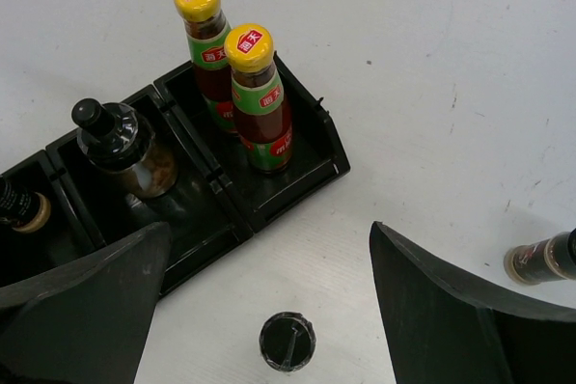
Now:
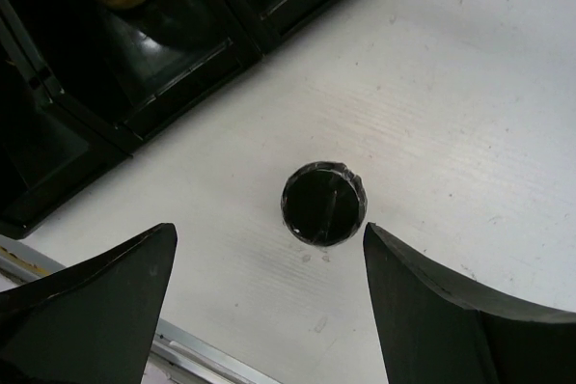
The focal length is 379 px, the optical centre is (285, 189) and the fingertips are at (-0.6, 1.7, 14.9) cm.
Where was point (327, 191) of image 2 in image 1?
[290, 332]
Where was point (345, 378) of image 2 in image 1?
out of view
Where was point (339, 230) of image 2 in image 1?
[298, 358]
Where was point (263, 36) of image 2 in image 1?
[254, 221]
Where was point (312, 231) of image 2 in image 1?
[280, 360]
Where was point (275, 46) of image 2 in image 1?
[261, 228]
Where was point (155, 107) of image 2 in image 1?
[171, 270]
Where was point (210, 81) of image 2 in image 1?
[216, 251]
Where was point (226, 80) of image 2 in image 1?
[225, 251]
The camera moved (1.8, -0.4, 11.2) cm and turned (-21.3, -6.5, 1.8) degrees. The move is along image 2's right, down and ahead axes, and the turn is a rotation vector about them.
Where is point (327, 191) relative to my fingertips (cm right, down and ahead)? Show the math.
Same point in image 1: (290, 332)
Lens distortion: small
Without the rotation = (290, 332) rotated by (21.3, 6.5, -1.8) degrees = (334, 184)
Shift in x = 334 - 327 = 7 px, too small to triangulate
Depth ≈ 17.7 cm
Right of the camera = (x - centre x) · depth / focal length = (327 - 285) · 17.7 / 379 = 2.0 cm
Down from the camera = (y - centre y) · depth / focal length = (191 - 189) · 17.7 / 379 = 0.1 cm
Offset = (right, down, depth) - fingertips = (2.0, 0.1, 17.7) - (-0.6, 1.7, 14.9) = (2.6, -1.6, 2.8) cm
If I closed now, would that point be between the fingertips? no
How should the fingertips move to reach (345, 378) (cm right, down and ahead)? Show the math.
Same point in image 1: out of view, so can't triangulate
Depth ≈ 28.8 cm
Right of the camera ≈ 4.7 cm
Down from the camera ≈ 14.5 cm
Offset = (right, down, depth) - fingertips = (4.7, 14.5, 28.8) - (-0.6, 1.7, 14.9) = (5.3, 12.8, 13.9) cm
If I closed now, would that point be between the fingertips? no
